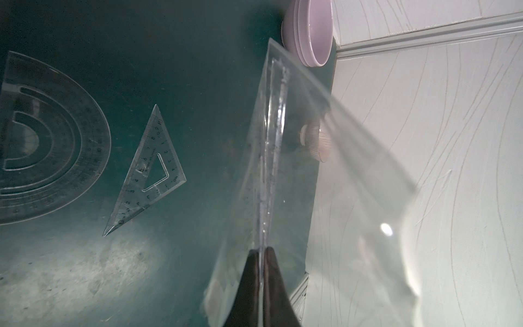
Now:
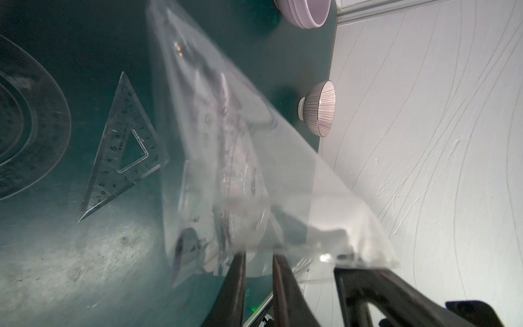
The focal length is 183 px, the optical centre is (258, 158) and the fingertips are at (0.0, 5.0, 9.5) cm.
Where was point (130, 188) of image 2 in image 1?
[150, 206]
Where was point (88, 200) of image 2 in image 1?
[115, 216]
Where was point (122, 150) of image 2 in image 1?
[148, 172]
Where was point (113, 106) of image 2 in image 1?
[144, 133]
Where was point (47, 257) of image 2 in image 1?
[74, 268]
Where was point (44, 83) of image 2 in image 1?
[95, 114]
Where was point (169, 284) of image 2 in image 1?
[176, 303]
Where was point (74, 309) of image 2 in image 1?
[90, 322]
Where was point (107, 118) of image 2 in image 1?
[139, 143]
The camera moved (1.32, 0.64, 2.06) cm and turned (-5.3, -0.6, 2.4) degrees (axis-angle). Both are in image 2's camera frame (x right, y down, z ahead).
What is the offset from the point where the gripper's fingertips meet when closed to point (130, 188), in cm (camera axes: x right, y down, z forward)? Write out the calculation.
In image 1: (150, 206)
Lens distortion: small
With the camera's turn undone = (150, 206) rotated by (5.3, 0.6, -2.4) degrees = (156, 192)
Parallax in x = 156 - 130 = 26 px
Pixels from centre = 156 - 258 = -102 px
Depth = (focal length · move right - pixels from centre · move ahead) / parallax = (183 · 1.32 - (-102) · 2.06) / 26 = (241.56 - (-210.12)) / 26 = 451.68 / 26 = 17.4 cm
Right of the camera ≈ -12.1 cm
Down from the camera ≈ 2.7 cm
Offset = (right, down, depth) - fingertips = (-12.1, 2.7, 17.4) - (0.0, 5.0, 9.5) = (-12.1, -2.3, 7.9) cm
If I closed now, would that point be between the fingertips? no
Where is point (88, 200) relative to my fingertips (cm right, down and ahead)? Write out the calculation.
In image 1: (115, 216)
Lens distortion: small
With the camera's turn undone = (115, 216) rotated by (5.3, 0.6, -2.4) degrees = (124, 203)
Parallax in x = 124 - 88 = 36 px
Pixels from centre = 124 - 258 = -134 px
Depth = (focal length · move right - pixels from centre · move ahead) / parallax = (183 · 1.32 - (-134) · 2.06) / 36 = (241.56 - (-276.04)) / 36 = 517.6 / 36 = 14.4 cm
Right of the camera = (x - centre x) · depth / focal length = (88 - 258) · 14.4 / 183 = -13.4 cm
Down from the camera = (y - centre y) · depth / focal length = (200 - 158) · 14.4 / 183 = 3.3 cm
Offset = (right, down, depth) - fingertips = (-13.4, 3.3, 14.4) - (0.0, 5.0, 9.5) = (-13.4, -1.7, 4.9) cm
If I closed now, would that point be between the fingertips? no
